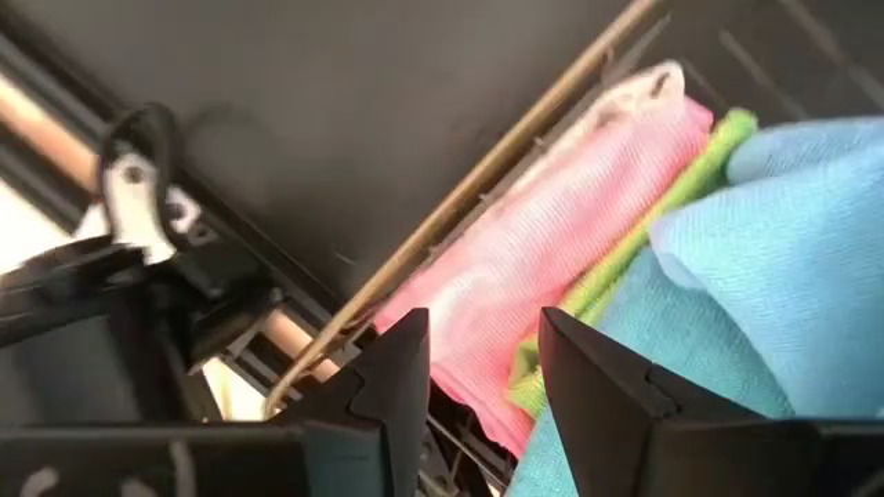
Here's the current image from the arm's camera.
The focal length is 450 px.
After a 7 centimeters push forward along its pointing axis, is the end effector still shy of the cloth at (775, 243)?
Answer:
nope
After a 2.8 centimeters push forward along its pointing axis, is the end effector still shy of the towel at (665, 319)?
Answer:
yep
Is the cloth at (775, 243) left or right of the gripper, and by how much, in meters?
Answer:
Around 0.093 meters to the right.
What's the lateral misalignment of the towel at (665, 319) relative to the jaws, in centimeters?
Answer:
My estimate is 7.6 centimeters to the right.
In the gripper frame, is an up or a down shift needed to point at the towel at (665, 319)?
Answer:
Move down.
